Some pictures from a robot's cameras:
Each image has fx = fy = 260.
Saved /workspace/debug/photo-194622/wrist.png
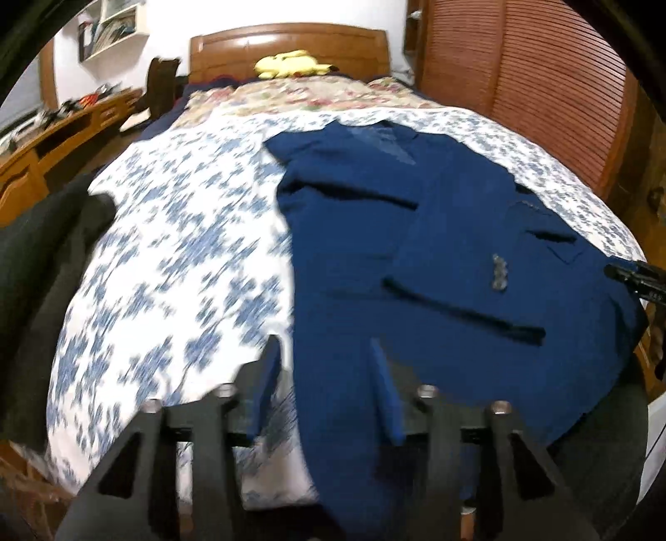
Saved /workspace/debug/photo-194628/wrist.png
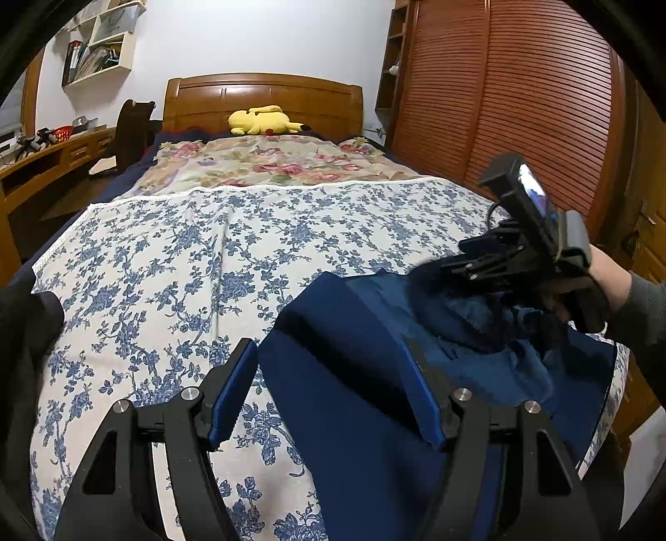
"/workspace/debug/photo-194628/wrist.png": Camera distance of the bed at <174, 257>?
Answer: 0.330 m
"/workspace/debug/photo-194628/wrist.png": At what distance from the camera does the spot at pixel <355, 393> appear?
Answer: 0.184 m
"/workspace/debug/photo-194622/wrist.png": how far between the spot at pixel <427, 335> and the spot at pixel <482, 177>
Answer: 0.346 m
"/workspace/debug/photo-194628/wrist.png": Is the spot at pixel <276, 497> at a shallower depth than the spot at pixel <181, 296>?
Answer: yes
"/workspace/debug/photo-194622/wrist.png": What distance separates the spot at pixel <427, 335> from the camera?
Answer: 0.148 m
